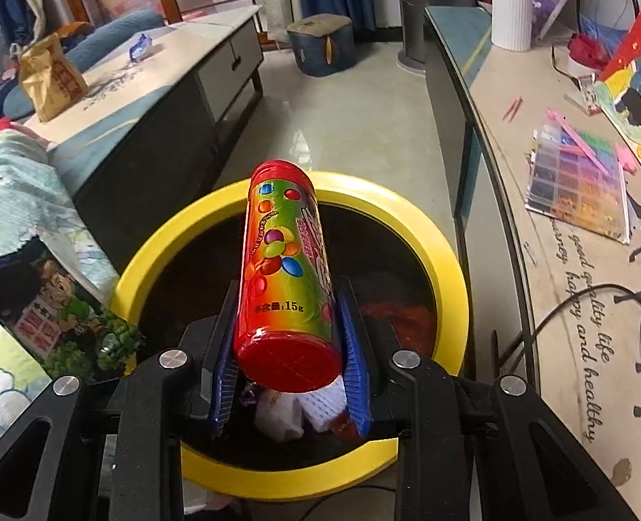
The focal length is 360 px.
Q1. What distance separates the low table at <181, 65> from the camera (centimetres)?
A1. The depth is 85.0 centimetres.

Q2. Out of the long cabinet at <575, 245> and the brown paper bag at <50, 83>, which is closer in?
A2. The long cabinet, it seems.

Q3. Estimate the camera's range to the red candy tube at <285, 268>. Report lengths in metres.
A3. Around 0.100 metres.

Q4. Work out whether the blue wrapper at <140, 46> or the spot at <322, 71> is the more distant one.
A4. Looks like the spot at <322, 71>.

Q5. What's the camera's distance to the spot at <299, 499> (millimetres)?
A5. Approximately 169 millimetres.

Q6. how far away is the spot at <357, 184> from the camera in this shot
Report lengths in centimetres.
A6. Its depth is about 30.1 centimetres.

